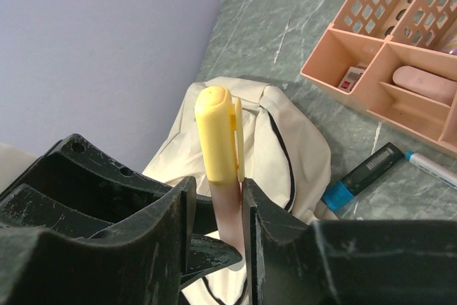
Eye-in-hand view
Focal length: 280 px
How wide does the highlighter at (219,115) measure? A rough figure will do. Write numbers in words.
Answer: two centimetres
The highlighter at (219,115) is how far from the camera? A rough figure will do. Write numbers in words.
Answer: eleven centimetres
